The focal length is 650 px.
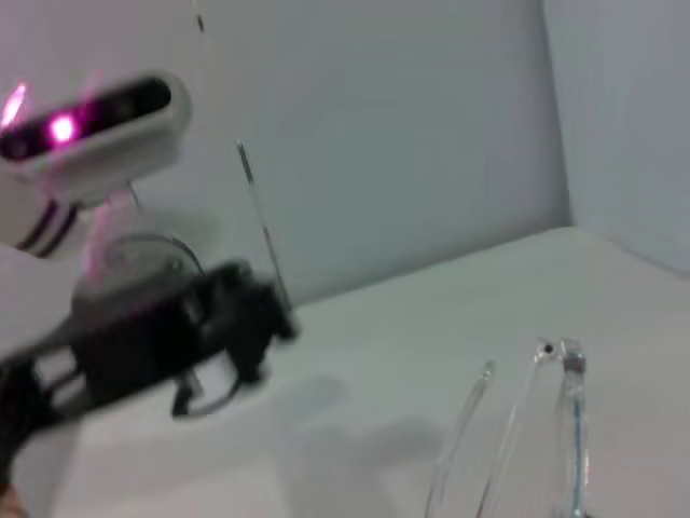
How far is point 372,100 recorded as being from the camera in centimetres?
70.8

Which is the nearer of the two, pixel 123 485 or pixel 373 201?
pixel 123 485

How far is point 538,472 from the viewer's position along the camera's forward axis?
0.43 m

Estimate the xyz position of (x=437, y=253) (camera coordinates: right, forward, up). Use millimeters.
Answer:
(104, 797, 9)

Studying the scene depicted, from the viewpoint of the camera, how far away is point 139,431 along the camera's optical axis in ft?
1.90

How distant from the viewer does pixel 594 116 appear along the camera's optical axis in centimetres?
70.3

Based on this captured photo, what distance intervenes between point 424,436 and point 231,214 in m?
0.34

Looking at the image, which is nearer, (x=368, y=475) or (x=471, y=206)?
(x=368, y=475)

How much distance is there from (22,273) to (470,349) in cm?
45.6

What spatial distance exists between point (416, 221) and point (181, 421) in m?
0.35

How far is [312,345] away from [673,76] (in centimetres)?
41.1

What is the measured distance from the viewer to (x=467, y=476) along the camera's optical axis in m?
0.44

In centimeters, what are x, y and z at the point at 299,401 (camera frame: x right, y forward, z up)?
(-4.6, 56.8, -12.3)

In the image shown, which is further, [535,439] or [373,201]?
[373,201]

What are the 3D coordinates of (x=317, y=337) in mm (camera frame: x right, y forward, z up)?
(-36, 675, -79)

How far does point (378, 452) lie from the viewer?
48.0cm

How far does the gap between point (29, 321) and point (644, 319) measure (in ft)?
1.98

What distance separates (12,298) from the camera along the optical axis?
0.68 meters

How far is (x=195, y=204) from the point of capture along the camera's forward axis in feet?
2.28

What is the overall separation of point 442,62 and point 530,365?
351 mm

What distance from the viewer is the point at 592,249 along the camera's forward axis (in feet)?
2.40
